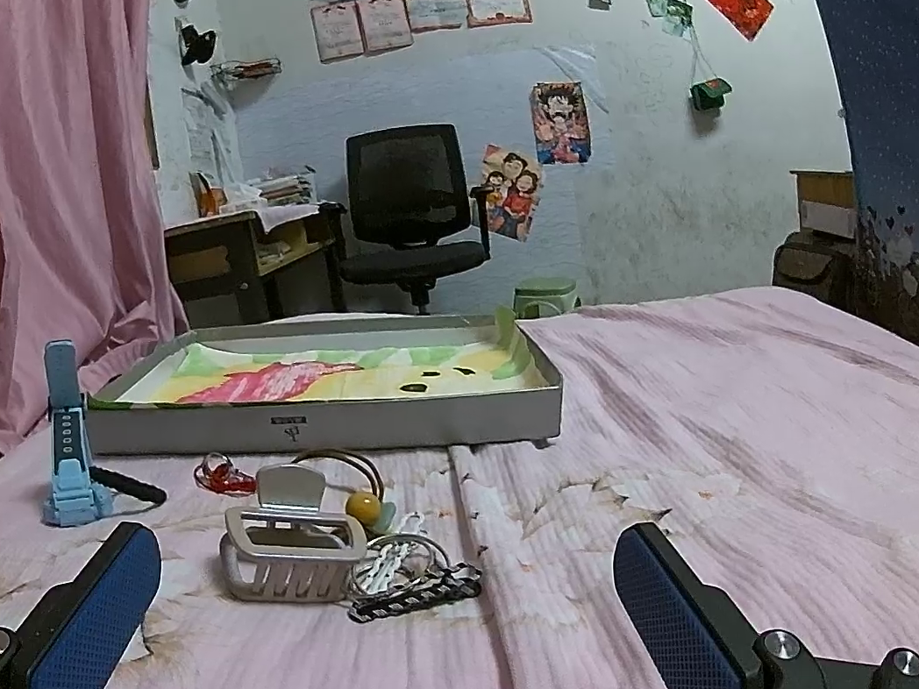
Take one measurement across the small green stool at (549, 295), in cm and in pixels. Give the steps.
Real size ≈ 24.6 cm
Opposite edges: (513, 301), (576, 292)
Size in pixels = √((576 - 513)² + (301 - 292)²) = 64 px
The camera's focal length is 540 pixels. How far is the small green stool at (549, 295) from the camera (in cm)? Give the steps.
Distance = focal length × real size / size in pixels = 540 × 24.6 / 64 = 207.6 cm
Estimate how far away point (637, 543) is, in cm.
9.6
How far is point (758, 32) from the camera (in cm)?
170.3
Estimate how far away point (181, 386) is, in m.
0.490
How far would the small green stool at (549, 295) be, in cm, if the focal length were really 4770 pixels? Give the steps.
Distance = focal length × real size / size in pixels = 4770 × 24.6 / 64 = 1833.5 cm
